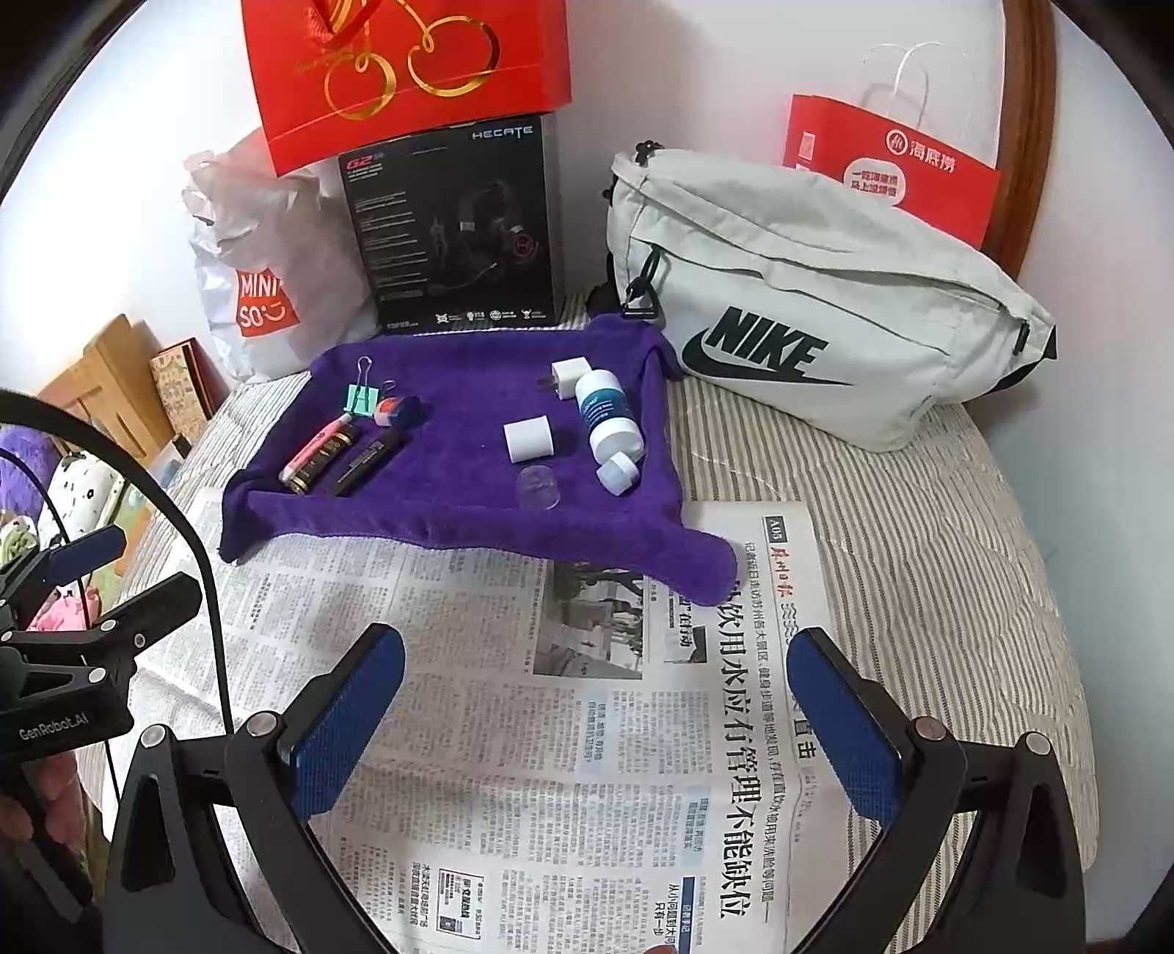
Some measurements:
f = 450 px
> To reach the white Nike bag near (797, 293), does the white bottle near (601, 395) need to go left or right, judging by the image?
right
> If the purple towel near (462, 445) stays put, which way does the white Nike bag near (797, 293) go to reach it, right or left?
left
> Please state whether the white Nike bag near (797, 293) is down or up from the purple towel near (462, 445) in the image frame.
up
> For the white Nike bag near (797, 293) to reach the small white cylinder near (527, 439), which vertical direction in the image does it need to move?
down
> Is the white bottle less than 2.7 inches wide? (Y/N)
Y
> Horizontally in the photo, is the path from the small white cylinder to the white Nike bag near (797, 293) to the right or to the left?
right
